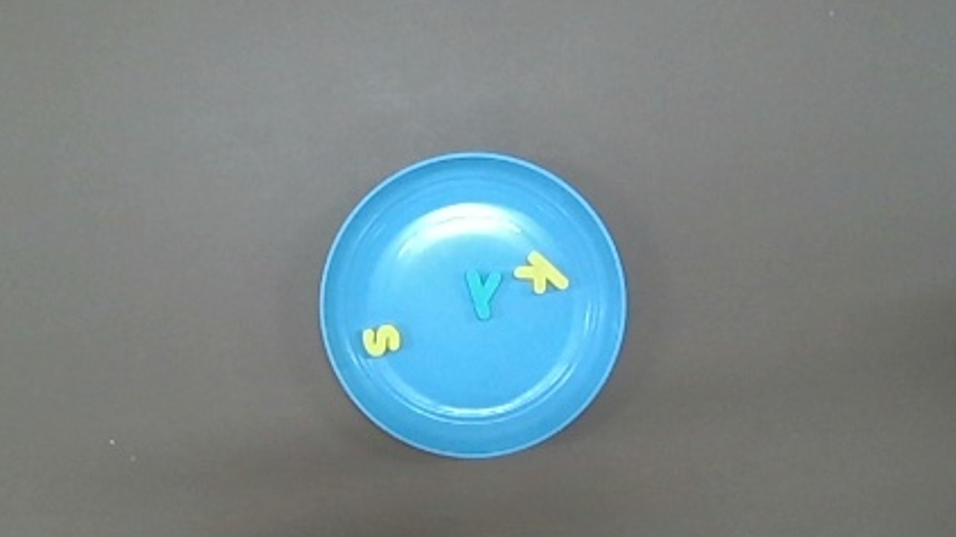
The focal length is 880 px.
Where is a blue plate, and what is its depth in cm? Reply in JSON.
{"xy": [474, 294], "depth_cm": 57.9}
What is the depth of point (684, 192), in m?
0.58
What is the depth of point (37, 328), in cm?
58.7
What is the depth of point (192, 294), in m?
0.59
